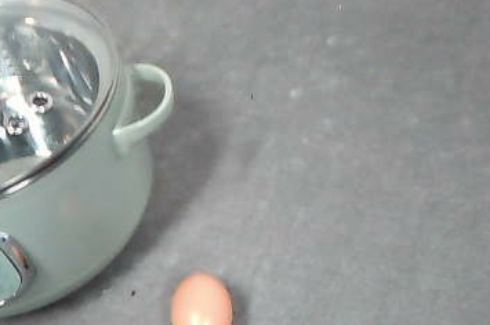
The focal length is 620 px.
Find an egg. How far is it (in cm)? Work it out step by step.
Position in the image: (203, 313)
Edge pixels: (170, 313), (233, 313)
Apparent span = 233 − 170 = 63 px
Real span ≈ 4.3 cm
Depth = focal length × real span ÷ apparent span = 620 × 4.3 ÷ 63 = 42.3 cm
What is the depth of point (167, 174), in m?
0.541
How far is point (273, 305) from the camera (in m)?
0.451
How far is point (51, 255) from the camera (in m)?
0.412
